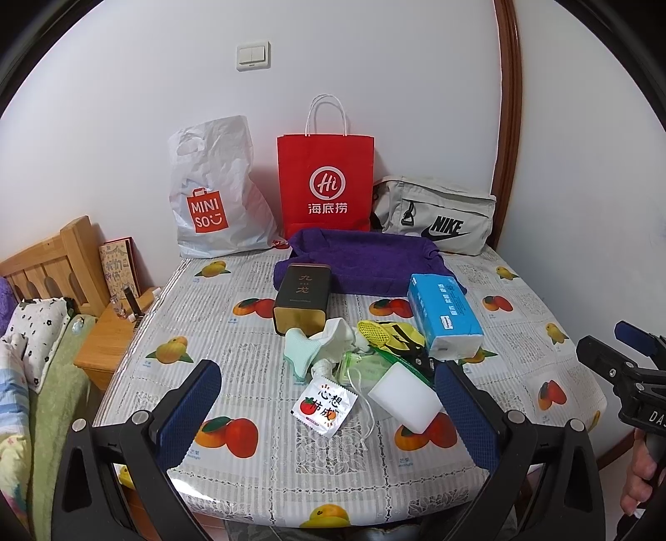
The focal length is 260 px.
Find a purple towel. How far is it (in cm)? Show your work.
Location: (369, 264)
Edge pixels: (289, 258), (447, 268)
Size in the image = sqrt((447 - 289)^2 + (268 - 258)^2) = 158 px
Physical size ≈ 33.8 cm
Distance from the camera = focal length * physical size / size in the image = 260 * 33.8 / 158 = 55.6 cm
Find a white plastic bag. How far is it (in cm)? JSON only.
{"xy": [223, 214], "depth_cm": 50.1}
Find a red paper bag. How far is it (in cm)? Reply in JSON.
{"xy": [324, 172], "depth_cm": 55.5}
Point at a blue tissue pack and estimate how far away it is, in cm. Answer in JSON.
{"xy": [447, 322], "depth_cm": 34.3}
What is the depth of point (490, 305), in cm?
46.2
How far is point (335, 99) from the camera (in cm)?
54.6
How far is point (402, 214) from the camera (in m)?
0.614
